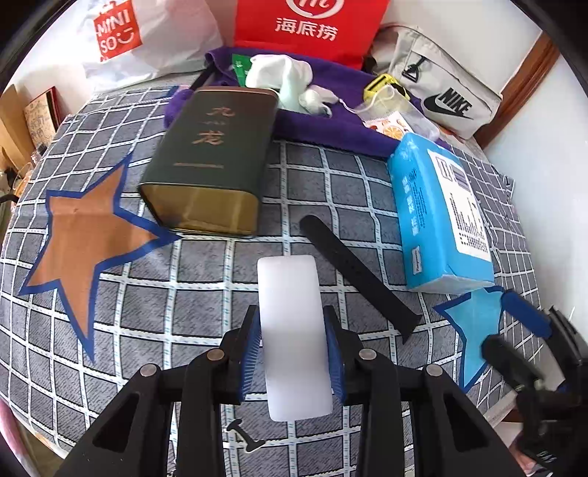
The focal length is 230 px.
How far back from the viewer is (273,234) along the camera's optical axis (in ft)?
0.582

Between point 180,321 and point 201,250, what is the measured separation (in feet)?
0.180

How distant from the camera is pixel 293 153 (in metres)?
0.213

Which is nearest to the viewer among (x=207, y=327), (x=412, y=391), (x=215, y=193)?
(x=412, y=391)

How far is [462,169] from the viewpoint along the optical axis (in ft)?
0.625

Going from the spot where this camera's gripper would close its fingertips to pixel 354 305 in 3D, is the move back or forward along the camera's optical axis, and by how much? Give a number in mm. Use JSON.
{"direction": "forward", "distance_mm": 39}

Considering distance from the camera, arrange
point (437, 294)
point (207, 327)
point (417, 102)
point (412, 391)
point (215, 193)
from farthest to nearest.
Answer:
point (417, 102) > point (437, 294) > point (207, 327) > point (215, 193) > point (412, 391)

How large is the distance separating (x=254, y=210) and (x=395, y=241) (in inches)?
5.50

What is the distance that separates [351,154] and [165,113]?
211mm

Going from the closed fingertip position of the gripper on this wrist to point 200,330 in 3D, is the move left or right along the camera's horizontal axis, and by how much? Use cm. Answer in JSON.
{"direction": "left", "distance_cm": 6.1}

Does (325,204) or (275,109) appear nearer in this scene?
(275,109)

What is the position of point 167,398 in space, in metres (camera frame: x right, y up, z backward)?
(-0.045, -0.052, -0.061)

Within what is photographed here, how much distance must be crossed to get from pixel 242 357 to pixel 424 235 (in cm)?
16.6

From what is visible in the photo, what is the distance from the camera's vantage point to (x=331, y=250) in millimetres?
181

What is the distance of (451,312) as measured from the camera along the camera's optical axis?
185mm

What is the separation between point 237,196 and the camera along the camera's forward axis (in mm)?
120

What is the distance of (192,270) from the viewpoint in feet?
0.508

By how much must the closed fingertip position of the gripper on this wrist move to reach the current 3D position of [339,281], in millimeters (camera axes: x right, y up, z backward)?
(39, 14, -45)

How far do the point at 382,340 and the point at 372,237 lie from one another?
91 millimetres

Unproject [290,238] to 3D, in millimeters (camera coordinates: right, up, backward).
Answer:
(0, 13, -179)

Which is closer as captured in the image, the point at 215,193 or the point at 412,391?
the point at 412,391

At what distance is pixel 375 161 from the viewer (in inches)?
9.31

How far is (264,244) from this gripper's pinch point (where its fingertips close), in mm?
63

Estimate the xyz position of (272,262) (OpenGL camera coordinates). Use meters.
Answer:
(-0.009, -0.004, -0.110)

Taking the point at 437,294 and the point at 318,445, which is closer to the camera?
the point at 318,445

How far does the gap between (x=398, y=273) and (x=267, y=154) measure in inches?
5.89

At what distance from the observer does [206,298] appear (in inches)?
5.88
